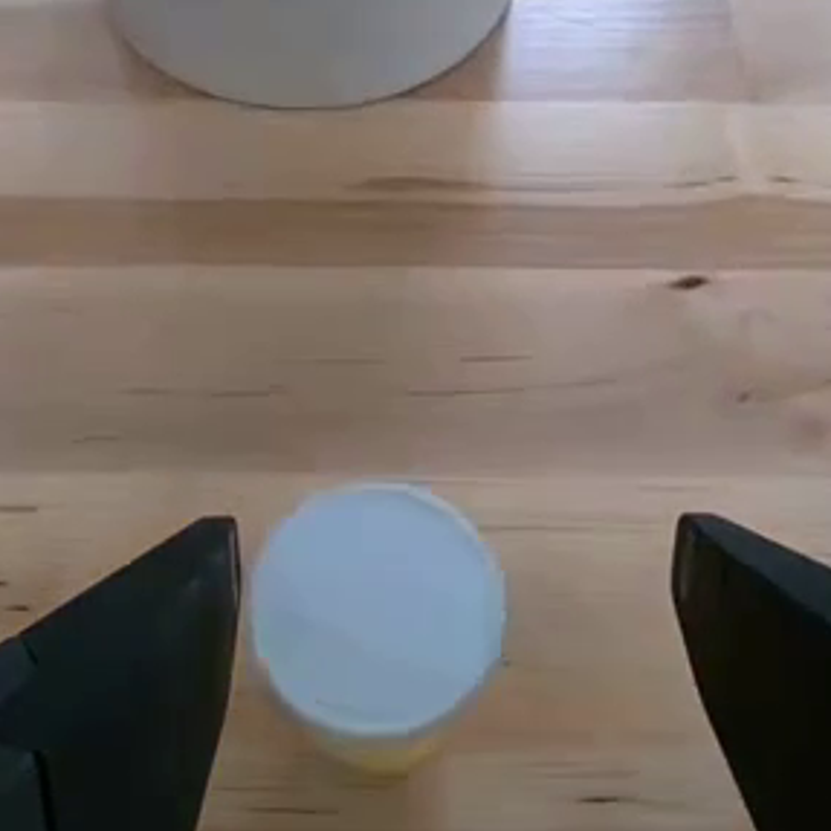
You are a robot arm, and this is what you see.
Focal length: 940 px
the white cap width	1.0 inches.
depth to the white cap	3.9 inches.
